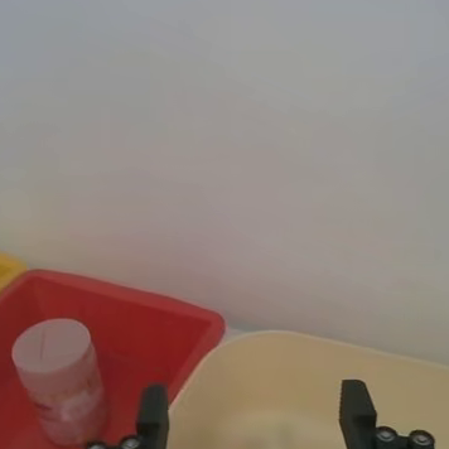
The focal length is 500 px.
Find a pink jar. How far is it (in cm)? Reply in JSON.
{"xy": [52, 352], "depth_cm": 30.4}
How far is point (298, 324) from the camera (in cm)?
41.6
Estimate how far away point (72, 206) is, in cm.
44.6
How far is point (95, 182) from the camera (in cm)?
42.1
